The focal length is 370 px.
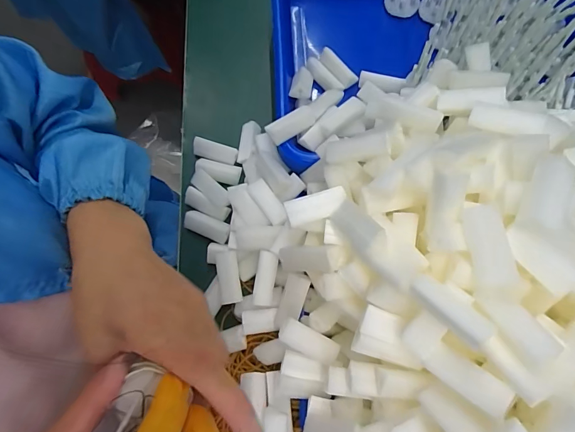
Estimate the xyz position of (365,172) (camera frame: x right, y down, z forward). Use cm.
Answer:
(5.7, -3.1, 27.1)

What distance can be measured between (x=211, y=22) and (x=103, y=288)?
70.4 centimetres

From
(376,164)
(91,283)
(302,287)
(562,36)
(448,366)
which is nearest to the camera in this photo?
(448,366)

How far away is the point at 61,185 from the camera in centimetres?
26.8

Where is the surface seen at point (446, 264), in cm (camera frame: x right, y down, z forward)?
(9.7, 2.9, 22.5)

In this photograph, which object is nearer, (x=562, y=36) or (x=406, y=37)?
(x=562, y=36)

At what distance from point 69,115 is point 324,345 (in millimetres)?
292

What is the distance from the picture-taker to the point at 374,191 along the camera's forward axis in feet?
0.828

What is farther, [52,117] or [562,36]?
[562,36]

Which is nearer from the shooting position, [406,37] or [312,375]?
[312,375]

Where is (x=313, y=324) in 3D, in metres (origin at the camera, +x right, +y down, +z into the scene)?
(0.019, 0.081, 0.277)

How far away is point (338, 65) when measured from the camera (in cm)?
38.1

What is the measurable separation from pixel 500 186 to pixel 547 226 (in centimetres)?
3.6

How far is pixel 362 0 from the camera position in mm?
435

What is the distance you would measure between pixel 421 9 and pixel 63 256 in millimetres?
437

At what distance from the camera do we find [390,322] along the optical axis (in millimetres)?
231

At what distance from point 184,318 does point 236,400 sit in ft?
0.190

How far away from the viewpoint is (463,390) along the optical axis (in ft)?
0.656

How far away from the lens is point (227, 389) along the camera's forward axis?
0.191 m

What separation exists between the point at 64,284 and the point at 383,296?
0.701 ft

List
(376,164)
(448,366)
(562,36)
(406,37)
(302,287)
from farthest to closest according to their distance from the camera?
(406,37)
(562,36)
(302,287)
(376,164)
(448,366)

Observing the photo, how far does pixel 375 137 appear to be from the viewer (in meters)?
0.271

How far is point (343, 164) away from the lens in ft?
0.907
